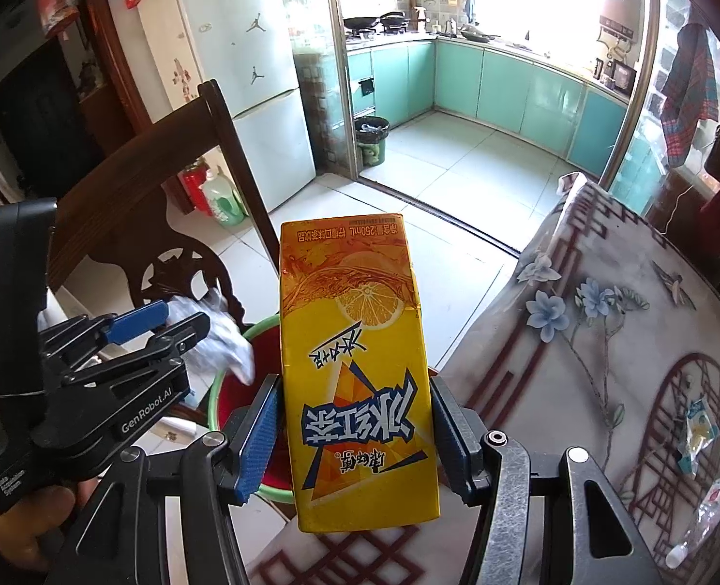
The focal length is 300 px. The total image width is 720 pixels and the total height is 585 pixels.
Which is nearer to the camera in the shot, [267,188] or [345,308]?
[345,308]

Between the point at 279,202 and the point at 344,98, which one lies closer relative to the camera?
the point at 344,98

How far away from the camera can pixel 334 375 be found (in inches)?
4.25

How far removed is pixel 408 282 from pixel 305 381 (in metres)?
0.06

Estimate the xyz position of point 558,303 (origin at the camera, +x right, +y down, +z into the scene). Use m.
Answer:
(0.238, 0.011, 0.298)

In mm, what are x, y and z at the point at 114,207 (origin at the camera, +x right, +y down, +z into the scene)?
(-321, -116, 280)

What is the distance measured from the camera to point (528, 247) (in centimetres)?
39.1

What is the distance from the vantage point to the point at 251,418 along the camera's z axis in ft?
0.28

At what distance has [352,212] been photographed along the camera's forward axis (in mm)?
1558

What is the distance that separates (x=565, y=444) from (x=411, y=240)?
1.26 meters

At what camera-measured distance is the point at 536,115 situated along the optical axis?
1757mm

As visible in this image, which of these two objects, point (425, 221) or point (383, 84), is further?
point (383, 84)

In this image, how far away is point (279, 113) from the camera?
4.184 ft

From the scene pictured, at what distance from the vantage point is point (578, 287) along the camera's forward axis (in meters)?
0.31

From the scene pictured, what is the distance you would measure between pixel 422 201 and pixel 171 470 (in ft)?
5.47

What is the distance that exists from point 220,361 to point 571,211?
52.7 centimetres

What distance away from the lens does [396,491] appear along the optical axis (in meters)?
0.09

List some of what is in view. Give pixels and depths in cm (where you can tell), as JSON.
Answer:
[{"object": "yellow iced-tea carton", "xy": [358, 370], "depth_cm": 10.9}, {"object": "plastic bottle", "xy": [701, 515]}, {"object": "floral cover", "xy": [600, 322], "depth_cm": 27.8}]
